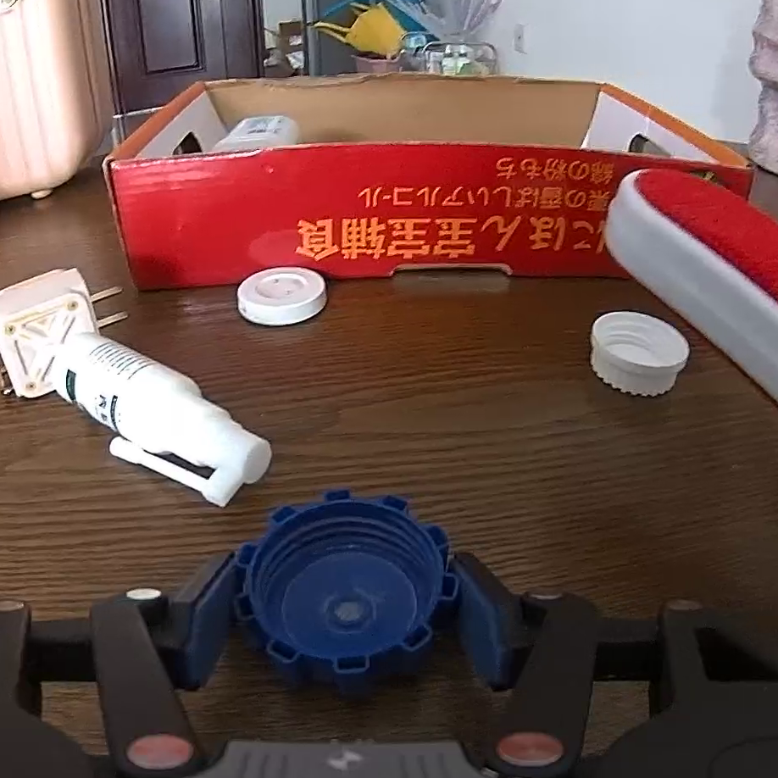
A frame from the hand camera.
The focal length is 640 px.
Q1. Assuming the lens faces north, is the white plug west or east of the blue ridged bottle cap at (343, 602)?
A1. west

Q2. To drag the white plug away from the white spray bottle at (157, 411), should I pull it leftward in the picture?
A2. yes

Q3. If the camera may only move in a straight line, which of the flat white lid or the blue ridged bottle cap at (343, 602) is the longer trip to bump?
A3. the flat white lid

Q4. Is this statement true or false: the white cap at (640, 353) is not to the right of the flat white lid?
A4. false

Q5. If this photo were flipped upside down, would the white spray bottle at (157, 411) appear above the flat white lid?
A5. yes

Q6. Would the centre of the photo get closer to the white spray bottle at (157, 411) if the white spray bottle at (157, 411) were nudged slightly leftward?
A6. no

